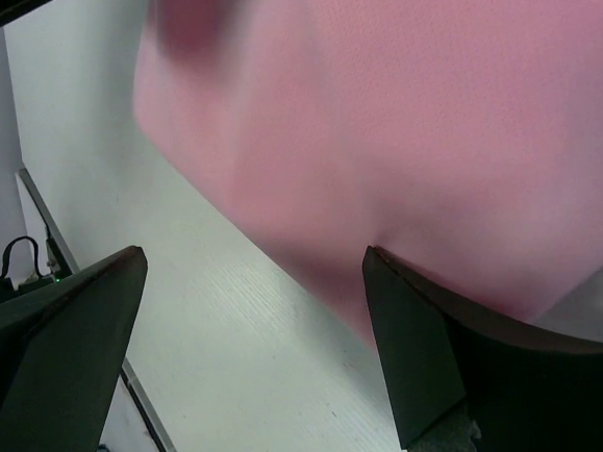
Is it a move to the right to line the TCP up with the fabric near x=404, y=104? yes
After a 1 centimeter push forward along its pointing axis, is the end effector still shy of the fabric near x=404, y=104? yes
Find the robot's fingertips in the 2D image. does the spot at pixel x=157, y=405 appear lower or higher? lower
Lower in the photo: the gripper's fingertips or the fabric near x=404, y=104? the gripper's fingertips
